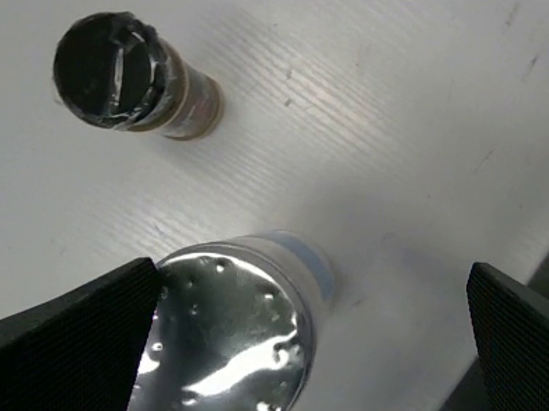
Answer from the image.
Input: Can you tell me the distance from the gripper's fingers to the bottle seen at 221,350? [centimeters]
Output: 3.2 cm
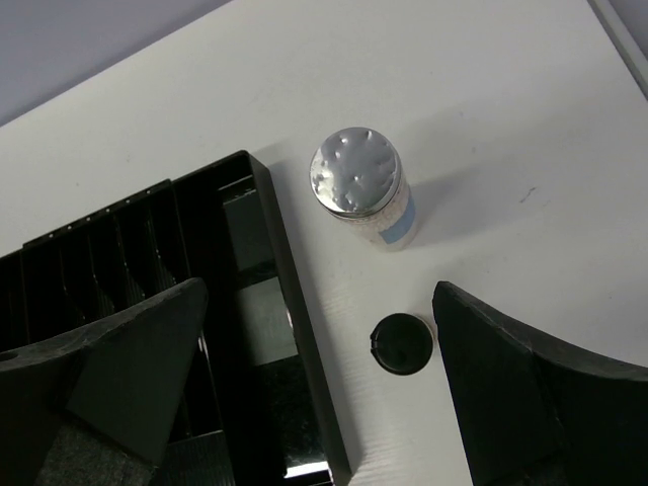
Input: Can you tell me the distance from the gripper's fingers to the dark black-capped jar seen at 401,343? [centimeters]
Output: 13.9 cm
